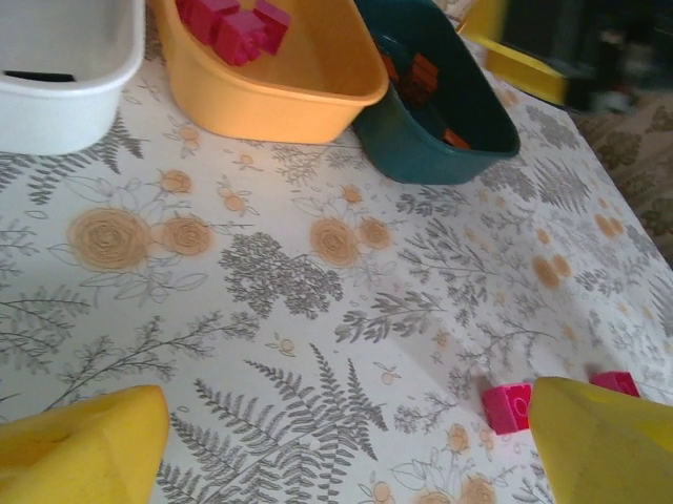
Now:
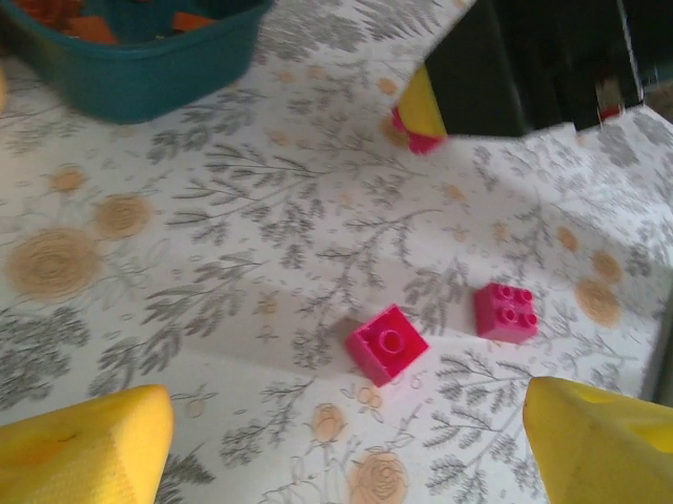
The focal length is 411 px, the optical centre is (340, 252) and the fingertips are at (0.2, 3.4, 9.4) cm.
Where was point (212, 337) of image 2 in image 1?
[406, 340]
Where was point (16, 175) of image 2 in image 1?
[327, 178]
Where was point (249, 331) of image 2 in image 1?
[427, 349]
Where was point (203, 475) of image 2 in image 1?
[382, 423]
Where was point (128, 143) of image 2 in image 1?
[388, 190]
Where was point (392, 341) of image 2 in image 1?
[521, 406]
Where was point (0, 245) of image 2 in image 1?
[311, 215]
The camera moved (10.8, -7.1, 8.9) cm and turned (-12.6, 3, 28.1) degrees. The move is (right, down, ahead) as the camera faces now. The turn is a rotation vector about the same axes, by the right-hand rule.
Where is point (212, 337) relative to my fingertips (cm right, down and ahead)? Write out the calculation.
In image 1: (406, 340)
Lens distortion: small
Corrected for the turn = (406, 340) rotated by (12.6, -3, -28.1) degrees = (395, 216)
Shift in x = 395 - 212 = 183 px
Pixels from centre = 395 - 340 = 55 px
Depth = (focal length * move right - pixels from centre * move ahead) / shift = (411 * 10.8 - 55 * 8.9) / 183 = (4438.8 - 489.5) / 183 = 3949.3 / 183 = 21.6 cm
Right of the camera = (x - centre x) * depth / focal length = (212 - 340) * 21.6 / 411 = -6.7 cm
Down from the camera = (y - centre y) * depth / focal length = (337 - 252) * 21.6 / 411 = 4.5 cm
From the fingertips = (right, down, depth) - fingertips = (-6.7, 4.5, 21.6) - (0.2, 3.4, 9.4) = (-6.9, 1.1, 12.2) cm
Between the fingers? no
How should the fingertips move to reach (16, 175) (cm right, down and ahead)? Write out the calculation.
In image 1: (327, 178)
Lens distortion: small
Corrected for the turn = (327, 178) rotated by (12.6, -3, -28.1) degrees = (246, 104)
Shift in x = 246 - 16 = 230 px
Pixels from centre = 246 - 340 = -94 px
Depth = (focal length * move right - pixels from centre * move ahead) / shift = (411 * 10.8 - (-94) * 8.9) / 230 = (4438.8 - (-836.6)) / 230 = 5275.4 / 230 = 22.9 cm
Right of the camera ≈ -18.3 cm
Down from the camera ≈ -4.4 cm
From the fingertips = (right, down, depth) - fingertips = (-18.3, -4.4, 22.9) - (0.2, 3.4, 9.4) = (-18.5, -7.8, 13.5) cm
Between the fingers? no
